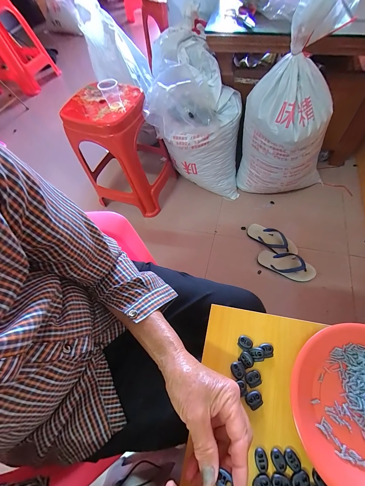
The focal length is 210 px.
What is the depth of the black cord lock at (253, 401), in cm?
28.0
